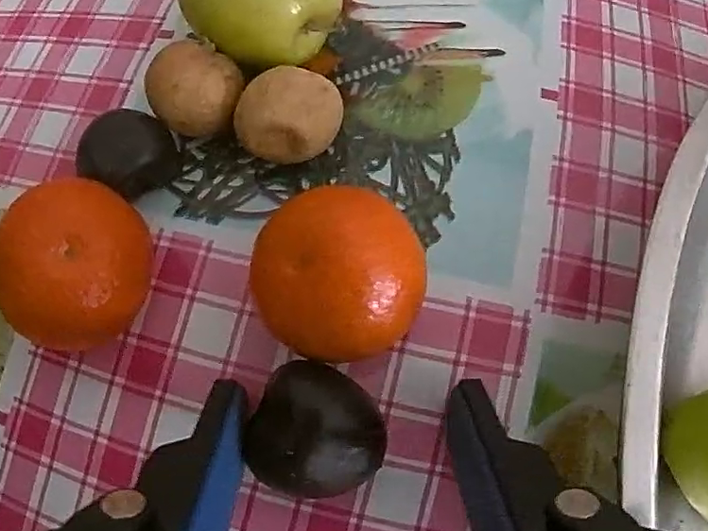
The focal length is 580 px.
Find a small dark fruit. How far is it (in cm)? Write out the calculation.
Pixel: (316, 435)
Edge pixels: (259, 404), (377, 468)
Size in pixels = √((377 - 259)² + (468 - 404)²) = 134 px
Real size ≈ 2.7 cm
Distance = focal length × real size / size in pixels = 580 × 2.7 / 134 = 11.7 cm
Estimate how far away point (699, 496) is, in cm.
9.8
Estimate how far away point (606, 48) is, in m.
0.157
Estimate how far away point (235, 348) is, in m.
0.135
